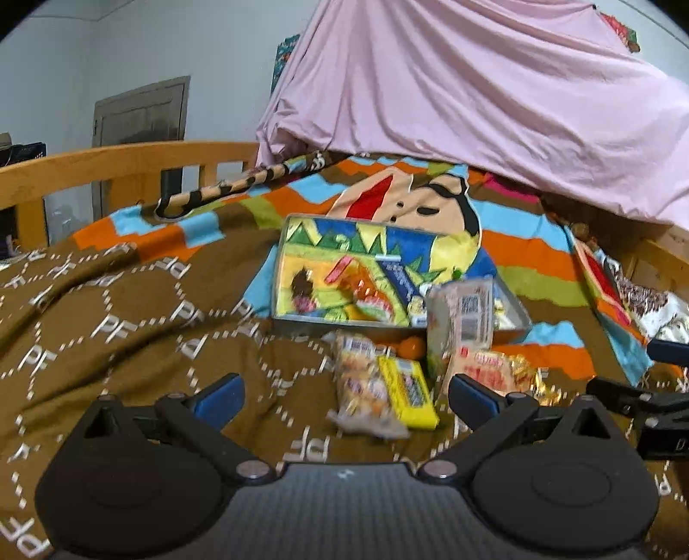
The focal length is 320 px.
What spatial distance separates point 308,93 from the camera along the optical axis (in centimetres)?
80.7

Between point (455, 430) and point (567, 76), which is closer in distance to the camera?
point (455, 430)

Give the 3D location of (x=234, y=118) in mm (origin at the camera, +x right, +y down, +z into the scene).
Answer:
(-483, -775, 1147)

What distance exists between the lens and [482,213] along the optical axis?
622 mm

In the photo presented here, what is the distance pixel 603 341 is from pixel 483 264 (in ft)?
0.831

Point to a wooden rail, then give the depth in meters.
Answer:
(108,164), 0.374 meters

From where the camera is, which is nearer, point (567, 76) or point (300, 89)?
point (567, 76)

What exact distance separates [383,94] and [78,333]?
0.950 meters

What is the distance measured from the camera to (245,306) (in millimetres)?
335

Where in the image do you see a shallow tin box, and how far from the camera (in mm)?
[302,321], 336 mm

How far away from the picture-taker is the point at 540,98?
58.1cm

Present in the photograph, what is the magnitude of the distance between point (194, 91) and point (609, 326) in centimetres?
170.8

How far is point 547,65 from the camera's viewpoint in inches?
21.45

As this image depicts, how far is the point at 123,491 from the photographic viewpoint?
0.042 meters

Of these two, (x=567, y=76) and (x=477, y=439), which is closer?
(x=477, y=439)

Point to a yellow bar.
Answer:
[409,394]

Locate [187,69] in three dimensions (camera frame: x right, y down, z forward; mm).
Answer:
(-775, -1110, 1097)

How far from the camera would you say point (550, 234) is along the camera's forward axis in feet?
1.920

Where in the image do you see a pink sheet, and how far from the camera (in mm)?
[473, 94], 692 mm

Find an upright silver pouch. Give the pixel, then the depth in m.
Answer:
(462, 318), 0.353 m

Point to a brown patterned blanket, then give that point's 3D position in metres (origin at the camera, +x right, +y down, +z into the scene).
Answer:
(108,301), at (-0.210, 0.002, 0.222)

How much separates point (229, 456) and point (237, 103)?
144.0cm

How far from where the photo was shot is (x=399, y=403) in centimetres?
26.3
